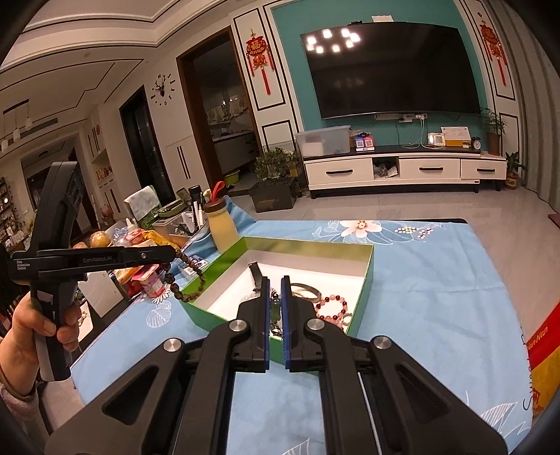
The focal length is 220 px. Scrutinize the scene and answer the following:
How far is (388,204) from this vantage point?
1570mm

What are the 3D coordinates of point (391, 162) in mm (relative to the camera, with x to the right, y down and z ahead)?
(1030, -581, 1673)

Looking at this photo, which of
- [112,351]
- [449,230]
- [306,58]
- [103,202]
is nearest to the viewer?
[112,351]

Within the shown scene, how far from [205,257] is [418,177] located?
175.8 cm

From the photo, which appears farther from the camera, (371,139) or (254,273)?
(371,139)

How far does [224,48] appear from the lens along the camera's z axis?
221.1 cm

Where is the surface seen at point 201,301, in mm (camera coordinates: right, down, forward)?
(-140, 137, 367)

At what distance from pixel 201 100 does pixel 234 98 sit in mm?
1439

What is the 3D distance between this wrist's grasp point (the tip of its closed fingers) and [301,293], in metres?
0.257

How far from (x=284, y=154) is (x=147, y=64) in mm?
2731

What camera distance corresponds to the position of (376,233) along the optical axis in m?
0.482

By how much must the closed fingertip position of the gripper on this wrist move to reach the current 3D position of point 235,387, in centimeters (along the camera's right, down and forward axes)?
(-5.6, 17.8, 9.9)

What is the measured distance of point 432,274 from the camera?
0.310 m

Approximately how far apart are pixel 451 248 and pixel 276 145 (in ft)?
6.779

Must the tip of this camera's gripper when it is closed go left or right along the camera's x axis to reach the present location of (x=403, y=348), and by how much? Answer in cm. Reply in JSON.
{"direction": "right", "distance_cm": 16.8}

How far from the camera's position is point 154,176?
343.6 cm

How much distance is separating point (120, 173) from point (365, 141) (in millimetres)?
3755

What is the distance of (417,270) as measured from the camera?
33.4cm

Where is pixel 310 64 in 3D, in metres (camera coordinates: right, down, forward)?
(0.323, -1.539, 1.588)

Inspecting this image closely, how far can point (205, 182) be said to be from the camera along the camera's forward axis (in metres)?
2.785

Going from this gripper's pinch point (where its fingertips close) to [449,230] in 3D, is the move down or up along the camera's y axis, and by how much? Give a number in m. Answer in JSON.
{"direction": "up", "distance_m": 0.031}

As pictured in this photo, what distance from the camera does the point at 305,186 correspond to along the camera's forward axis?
83.00 inches

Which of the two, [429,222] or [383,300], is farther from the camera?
[429,222]

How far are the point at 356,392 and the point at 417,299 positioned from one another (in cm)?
31.8

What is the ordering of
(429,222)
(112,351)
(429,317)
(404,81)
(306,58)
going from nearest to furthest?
(429,317) → (112,351) → (429,222) → (404,81) → (306,58)

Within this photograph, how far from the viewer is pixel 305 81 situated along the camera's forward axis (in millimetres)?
1723
